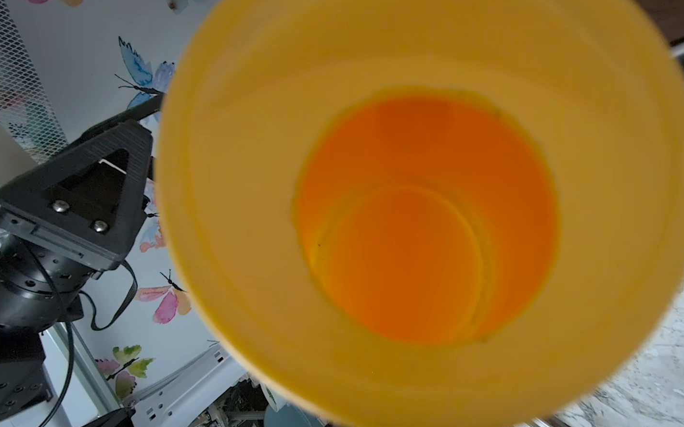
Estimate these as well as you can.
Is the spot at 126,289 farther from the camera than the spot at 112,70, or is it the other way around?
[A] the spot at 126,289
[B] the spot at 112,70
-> A
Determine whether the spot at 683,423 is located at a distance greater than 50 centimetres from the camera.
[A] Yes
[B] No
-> B
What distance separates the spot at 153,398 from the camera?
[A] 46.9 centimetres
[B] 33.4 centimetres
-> A
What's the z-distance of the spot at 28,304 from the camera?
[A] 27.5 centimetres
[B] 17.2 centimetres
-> A
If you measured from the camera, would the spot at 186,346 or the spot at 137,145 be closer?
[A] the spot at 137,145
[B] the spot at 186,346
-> A
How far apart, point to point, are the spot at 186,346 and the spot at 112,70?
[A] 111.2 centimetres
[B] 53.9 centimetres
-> B
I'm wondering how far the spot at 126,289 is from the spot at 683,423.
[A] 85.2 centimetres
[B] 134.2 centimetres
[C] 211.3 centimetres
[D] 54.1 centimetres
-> A
